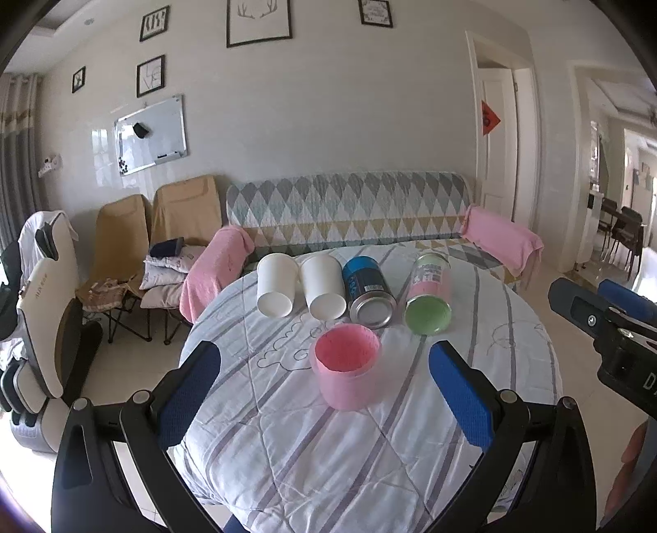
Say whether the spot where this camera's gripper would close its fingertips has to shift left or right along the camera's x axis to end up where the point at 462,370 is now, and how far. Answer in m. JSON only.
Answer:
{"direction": "right", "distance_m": 0.053}

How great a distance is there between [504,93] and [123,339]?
404.0 cm

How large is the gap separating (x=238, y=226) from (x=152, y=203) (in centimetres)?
73.5

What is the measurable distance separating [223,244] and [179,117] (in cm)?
96.2

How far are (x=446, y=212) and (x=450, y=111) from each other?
2.588 ft

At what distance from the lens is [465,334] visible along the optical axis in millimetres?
292

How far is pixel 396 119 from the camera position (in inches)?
54.68

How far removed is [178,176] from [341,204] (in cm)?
106.0

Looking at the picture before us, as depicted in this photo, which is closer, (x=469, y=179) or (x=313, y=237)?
(x=313, y=237)

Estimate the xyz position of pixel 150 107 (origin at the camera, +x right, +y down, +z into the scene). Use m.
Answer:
(-1.121, -1.065, 1.107)

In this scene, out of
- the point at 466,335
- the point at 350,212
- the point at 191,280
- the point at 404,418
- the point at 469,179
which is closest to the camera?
the point at 404,418

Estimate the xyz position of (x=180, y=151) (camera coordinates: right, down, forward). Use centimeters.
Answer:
(-89.9, -75.3, 129.2)

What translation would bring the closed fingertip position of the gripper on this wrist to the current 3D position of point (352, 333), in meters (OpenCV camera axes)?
(0.030, 0.028, 0.110)

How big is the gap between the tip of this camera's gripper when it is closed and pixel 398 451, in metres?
0.146

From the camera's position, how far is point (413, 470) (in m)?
0.151

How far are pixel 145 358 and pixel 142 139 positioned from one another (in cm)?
141.5

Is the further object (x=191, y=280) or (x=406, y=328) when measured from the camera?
(x=191, y=280)

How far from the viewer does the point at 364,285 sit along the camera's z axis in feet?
1.071

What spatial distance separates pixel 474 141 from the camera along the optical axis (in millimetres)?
1497

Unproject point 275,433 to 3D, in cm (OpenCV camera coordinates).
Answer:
(-4.3, 15.4, 19.8)

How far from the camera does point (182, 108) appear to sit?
1.171 m

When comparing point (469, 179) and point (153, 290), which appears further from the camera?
point (469, 179)

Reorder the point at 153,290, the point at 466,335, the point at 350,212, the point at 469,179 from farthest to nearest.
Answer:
the point at 469,179 → the point at 350,212 → the point at 153,290 → the point at 466,335

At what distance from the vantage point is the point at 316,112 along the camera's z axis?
1319 millimetres

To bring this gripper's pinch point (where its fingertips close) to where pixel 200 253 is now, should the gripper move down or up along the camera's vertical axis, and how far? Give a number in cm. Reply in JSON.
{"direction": "up", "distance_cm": 12.6}

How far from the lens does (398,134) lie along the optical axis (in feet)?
4.705

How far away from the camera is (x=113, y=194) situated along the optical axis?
1315 mm
